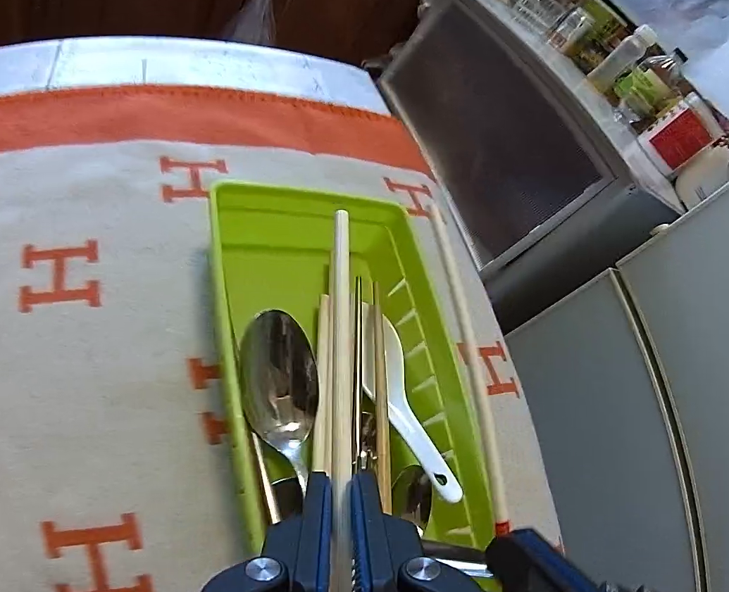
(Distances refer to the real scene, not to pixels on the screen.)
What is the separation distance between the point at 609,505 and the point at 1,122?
793 millimetres

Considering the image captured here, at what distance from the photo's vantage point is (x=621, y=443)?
1.618ft

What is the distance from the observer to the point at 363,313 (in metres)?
0.24

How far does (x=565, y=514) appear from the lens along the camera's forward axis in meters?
0.55

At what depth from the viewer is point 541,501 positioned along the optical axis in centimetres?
26.0

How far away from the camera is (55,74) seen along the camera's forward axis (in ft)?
0.88

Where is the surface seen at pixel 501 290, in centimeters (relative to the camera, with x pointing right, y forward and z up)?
(23.0, 70.9, 1.5)

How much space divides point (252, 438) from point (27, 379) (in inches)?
4.59

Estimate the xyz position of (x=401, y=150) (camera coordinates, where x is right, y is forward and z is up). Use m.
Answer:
(0.036, 0.389, 0.137)

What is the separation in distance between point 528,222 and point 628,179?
18.6cm

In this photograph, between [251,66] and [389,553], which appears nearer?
[389,553]

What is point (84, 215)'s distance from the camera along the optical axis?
0.21 meters

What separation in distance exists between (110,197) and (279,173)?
4.70 inches

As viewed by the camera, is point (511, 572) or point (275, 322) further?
point (275, 322)

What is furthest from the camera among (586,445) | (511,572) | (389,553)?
(586,445)

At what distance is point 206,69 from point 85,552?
388 mm

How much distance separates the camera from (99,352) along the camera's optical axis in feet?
0.60

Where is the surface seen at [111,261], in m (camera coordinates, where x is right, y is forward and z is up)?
(-0.137, 0.209, 0.024)

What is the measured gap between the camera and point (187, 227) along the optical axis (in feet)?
0.80

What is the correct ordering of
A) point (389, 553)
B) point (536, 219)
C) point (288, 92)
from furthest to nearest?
point (536, 219)
point (288, 92)
point (389, 553)

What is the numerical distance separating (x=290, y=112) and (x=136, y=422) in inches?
11.01

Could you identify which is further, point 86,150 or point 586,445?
point 586,445

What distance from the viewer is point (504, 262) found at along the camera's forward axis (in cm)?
66.7
